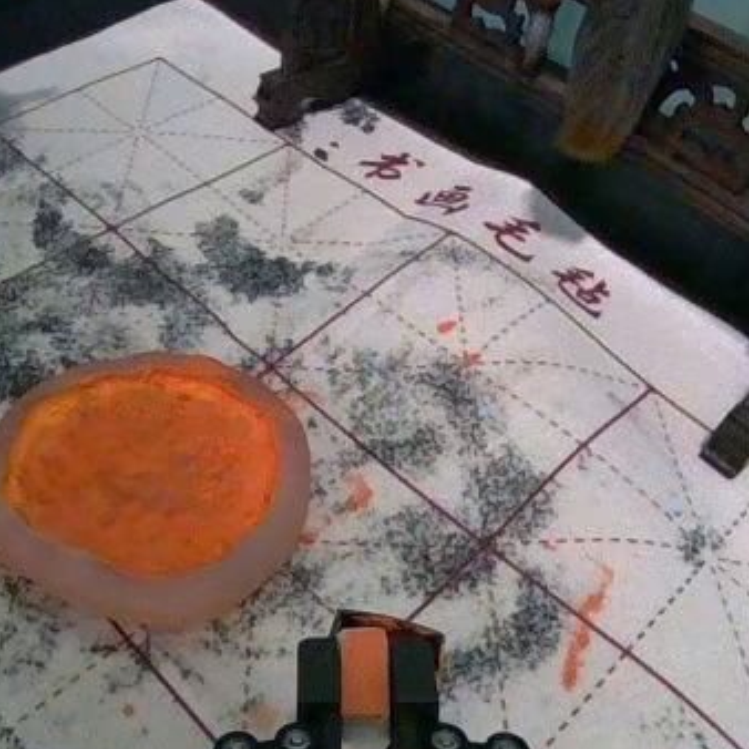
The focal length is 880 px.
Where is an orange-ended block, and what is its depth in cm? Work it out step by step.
Position in the image: (364, 676)
Opposite edges: (363, 628), (363, 721)
Size in pixels = 721 - 628 = 93 px
Real size ~ 1.6 cm
Depth = focal length * real size / size in pixels = 880 * 1.6 / 93 = 15.1 cm
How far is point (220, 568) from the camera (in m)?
0.24
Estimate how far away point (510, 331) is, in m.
0.32
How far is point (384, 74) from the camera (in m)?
0.43
